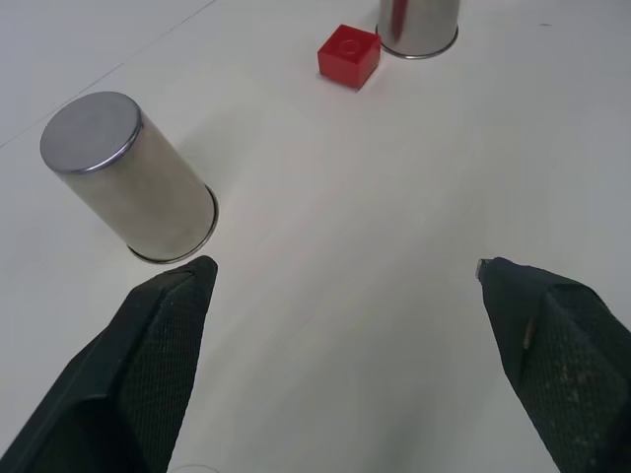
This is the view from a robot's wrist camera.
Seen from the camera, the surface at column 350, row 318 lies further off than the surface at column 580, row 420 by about 13 cm.
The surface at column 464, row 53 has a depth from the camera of 27 cm.
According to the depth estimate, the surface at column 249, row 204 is 24 cm from the camera.
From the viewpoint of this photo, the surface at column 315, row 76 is 28 cm away.
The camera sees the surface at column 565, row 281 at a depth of 7 cm.
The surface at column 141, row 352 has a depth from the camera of 6 cm.
